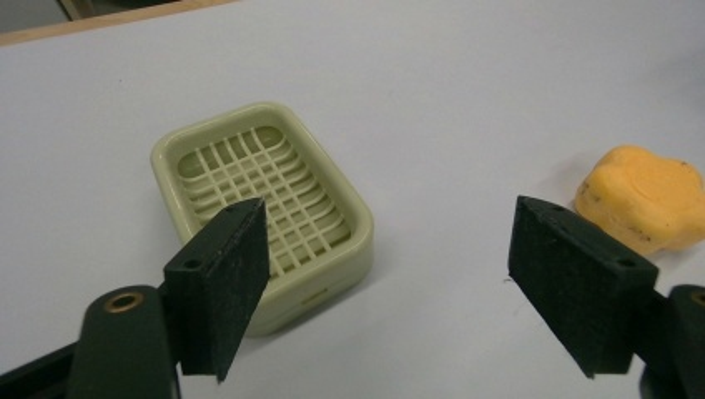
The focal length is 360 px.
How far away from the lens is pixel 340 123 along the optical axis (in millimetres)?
260

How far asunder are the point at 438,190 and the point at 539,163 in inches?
3.06

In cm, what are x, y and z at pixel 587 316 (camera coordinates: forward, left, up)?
(7.1, -4.7, -2.4)

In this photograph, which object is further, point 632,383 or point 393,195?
point 393,195

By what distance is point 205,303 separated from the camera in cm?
6.6

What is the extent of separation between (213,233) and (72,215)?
0.592ft

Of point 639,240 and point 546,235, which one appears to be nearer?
point 546,235

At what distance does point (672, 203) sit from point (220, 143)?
0.817ft

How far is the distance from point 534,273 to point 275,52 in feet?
0.953

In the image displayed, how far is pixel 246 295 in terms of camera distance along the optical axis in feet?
0.269

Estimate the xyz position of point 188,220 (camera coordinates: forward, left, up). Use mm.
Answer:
(172, 78, -10)

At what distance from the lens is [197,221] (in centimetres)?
18.0

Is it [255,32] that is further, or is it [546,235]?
[255,32]

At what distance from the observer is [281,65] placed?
30.2 cm

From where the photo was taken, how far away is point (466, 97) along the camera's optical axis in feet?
0.935

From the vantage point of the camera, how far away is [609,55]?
331 mm

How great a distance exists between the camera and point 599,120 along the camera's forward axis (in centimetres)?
27.4

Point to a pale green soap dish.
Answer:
[268, 206]
